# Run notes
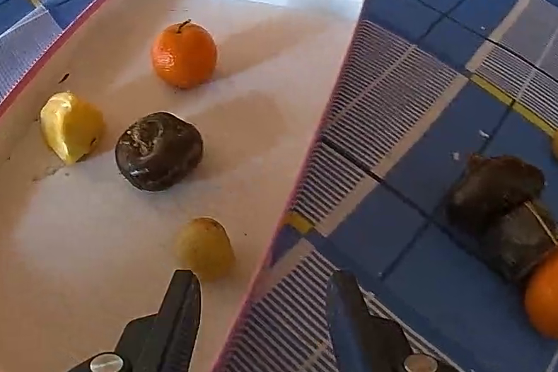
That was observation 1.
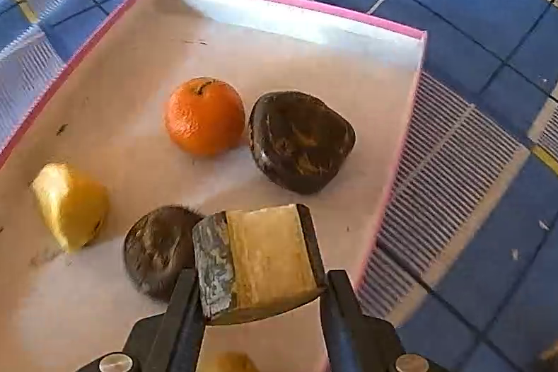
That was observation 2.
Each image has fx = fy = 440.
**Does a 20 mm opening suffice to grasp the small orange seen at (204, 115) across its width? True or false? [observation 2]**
False.

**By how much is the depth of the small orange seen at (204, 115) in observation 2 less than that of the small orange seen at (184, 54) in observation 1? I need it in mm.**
42 mm.

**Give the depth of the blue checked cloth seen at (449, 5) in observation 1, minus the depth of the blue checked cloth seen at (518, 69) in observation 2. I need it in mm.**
59 mm.

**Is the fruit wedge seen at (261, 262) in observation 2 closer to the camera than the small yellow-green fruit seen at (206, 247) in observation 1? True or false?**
True.

